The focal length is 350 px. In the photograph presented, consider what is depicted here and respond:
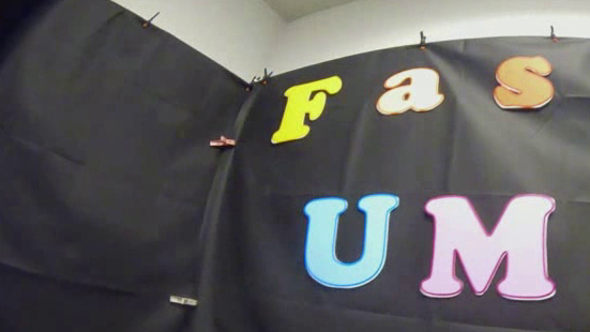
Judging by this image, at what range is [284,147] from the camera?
4.697 feet

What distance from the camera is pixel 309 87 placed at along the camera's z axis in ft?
4.966

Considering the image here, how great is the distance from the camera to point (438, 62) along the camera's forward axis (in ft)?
3.847

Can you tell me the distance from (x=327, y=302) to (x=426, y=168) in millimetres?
577

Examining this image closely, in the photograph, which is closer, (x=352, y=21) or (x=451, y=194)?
(x=451, y=194)

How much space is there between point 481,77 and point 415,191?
518 millimetres

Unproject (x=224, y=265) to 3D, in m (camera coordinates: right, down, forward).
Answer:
(-0.320, 0.434, 1.389)

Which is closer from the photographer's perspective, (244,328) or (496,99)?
(496,99)

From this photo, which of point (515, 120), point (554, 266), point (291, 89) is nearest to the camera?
point (554, 266)

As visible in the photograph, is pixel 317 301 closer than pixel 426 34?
Yes

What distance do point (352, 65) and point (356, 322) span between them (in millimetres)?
1145

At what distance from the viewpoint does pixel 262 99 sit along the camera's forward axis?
1696 millimetres

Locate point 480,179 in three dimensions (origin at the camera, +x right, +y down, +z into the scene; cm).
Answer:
(51.2, 3.1, 86.6)

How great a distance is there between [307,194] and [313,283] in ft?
1.166

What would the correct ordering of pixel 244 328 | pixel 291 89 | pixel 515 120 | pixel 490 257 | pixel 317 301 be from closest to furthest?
pixel 490 257
pixel 515 120
pixel 317 301
pixel 244 328
pixel 291 89

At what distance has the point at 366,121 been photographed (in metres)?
1.227

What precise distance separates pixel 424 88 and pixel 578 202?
69.5 centimetres

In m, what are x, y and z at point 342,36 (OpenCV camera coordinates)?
(0.154, -0.771, 1.686)

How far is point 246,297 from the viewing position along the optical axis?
1273 millimetres

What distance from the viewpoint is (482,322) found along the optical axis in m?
0.689

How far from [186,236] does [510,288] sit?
4.040 ft

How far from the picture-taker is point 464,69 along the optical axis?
1.093 meters

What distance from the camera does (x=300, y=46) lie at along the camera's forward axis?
1.879 meters
